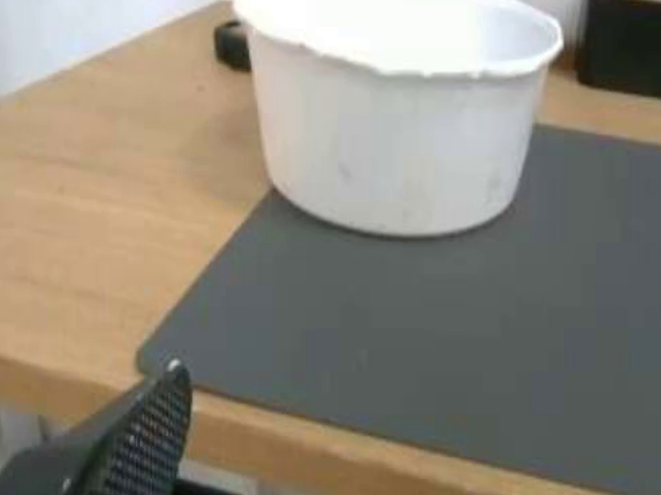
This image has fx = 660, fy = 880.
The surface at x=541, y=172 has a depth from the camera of 51cm.
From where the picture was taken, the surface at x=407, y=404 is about 30cm away.
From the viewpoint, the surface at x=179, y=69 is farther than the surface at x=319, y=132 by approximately 28cm.
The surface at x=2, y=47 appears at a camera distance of 108cm.
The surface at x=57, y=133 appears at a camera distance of 54cm.
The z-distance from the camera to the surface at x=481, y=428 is 28cm.
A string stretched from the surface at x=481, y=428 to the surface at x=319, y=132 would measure 18cm.
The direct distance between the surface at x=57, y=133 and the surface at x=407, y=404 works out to 37cm.
